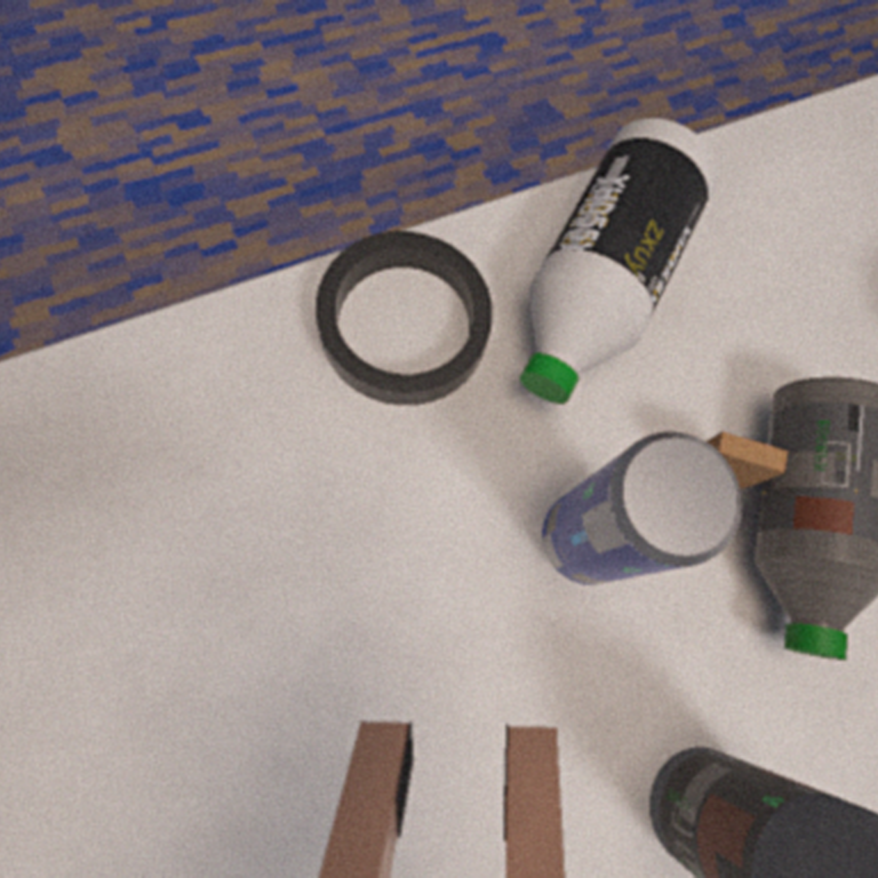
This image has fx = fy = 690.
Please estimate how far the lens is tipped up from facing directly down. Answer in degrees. approximately 15 degrees
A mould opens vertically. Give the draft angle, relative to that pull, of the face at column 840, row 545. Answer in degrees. approximately 71 degrees
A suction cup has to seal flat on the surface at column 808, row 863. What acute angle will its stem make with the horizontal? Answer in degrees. approximately 24 degrees
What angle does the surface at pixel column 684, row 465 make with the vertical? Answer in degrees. approximately 90 degrees
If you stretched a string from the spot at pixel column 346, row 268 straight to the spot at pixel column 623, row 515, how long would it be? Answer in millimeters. approximately 220mm
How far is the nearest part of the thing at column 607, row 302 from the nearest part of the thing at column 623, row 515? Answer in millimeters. approximately 44mm
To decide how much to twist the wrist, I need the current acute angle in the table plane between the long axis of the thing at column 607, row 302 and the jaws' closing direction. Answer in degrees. approximately 64 degrees
